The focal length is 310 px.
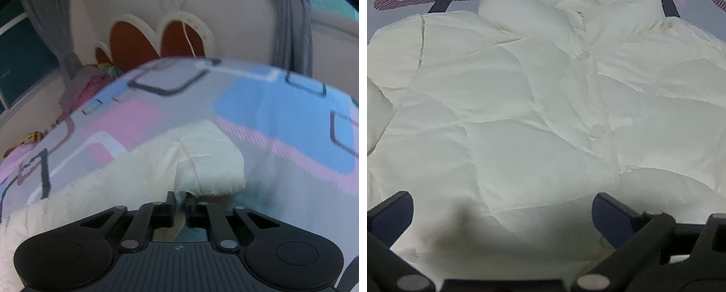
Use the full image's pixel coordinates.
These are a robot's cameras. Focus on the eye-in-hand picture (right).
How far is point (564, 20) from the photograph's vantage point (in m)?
0.320

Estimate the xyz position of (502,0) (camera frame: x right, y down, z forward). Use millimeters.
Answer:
(-48, -166, 320)

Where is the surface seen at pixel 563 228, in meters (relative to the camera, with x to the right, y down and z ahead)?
(0.013, 0.059, 0.212)

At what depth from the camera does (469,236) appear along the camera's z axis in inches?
8.04

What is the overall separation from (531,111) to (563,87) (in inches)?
1.62

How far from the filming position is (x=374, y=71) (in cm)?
28.3

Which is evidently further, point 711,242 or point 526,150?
point 526,150

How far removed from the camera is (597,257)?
0.203 m

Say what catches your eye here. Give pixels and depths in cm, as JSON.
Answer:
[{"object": "cream puffer jacket", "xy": [511, 99], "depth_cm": 27.3}]

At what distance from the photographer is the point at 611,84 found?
0.287 m

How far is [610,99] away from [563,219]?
0.122 m

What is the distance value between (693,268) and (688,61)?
0.290 meters

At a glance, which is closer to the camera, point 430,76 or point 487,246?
point 487,246

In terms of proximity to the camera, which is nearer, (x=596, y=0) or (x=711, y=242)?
(x=711, y=242)

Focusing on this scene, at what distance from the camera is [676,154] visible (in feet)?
0.796

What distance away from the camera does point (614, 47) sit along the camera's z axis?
0.307 m

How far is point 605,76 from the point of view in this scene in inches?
11.49

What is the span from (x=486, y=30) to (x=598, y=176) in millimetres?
193
